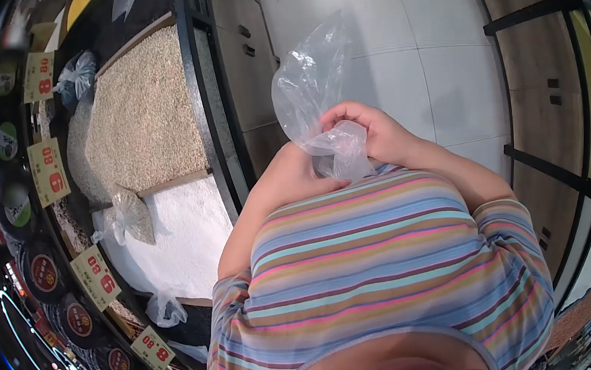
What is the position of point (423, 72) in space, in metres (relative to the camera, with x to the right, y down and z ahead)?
(0.692, -0.622, 1.022)

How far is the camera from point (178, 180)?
0.524 m

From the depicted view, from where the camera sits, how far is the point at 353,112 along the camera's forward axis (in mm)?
274

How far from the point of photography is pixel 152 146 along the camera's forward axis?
500mm

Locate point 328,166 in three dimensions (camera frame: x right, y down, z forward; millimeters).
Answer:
(46, -25, 315)

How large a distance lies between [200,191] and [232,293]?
0.351 metres

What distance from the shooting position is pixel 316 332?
0.517ft

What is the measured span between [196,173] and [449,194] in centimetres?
51.2

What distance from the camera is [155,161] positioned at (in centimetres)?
51.6

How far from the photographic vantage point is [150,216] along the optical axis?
578mm

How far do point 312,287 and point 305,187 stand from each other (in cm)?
13.9

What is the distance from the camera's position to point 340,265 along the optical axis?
0.646ft

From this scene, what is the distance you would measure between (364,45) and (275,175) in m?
1.128

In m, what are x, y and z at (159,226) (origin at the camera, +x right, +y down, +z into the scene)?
(-0.399, 0.122, 0.587)

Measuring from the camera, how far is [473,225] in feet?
0.619

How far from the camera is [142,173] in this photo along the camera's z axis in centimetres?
52.9
